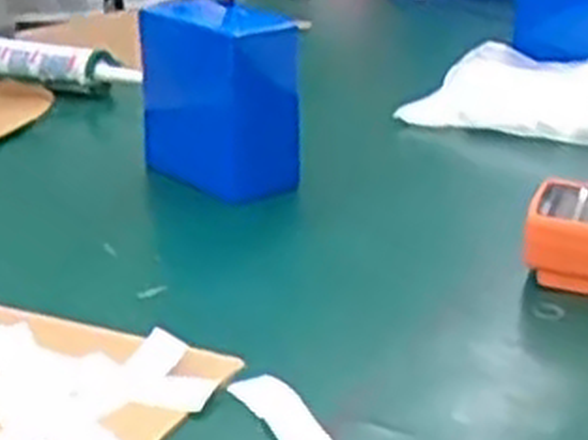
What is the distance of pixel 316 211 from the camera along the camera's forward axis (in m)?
0.885

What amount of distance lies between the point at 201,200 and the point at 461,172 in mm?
233

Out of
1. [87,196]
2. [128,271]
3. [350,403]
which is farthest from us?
[87,196]

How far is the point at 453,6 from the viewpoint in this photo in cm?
158.3

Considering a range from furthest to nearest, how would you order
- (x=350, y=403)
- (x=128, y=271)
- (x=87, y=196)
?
(x=87, y=196)
(x=128, y=271)
(x=350, y=403)

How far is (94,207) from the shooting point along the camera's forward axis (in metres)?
0.880

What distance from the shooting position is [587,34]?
1.303 meters

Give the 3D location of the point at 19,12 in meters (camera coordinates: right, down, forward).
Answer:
(-0.505, -0.384, 2.068)

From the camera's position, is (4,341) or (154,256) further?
(154,256)

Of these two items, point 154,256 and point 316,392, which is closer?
point 316,392

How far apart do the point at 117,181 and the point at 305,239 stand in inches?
7.63

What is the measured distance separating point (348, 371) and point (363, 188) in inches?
11.34

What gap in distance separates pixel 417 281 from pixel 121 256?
0.694 feet

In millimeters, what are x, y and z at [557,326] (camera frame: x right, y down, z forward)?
(168, 68, 707)

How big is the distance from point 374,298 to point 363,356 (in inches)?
3.32

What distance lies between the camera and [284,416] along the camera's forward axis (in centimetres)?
59.6

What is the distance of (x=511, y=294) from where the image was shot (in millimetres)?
760

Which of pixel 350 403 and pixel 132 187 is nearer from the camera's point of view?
pixel 350 403

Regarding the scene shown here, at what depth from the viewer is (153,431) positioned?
0.588 m

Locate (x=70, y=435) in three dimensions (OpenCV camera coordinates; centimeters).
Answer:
(-11.4, 11.0, 57.9)

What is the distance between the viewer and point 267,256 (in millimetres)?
816

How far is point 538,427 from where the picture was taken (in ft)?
1.936

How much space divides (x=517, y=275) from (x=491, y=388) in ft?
0.513
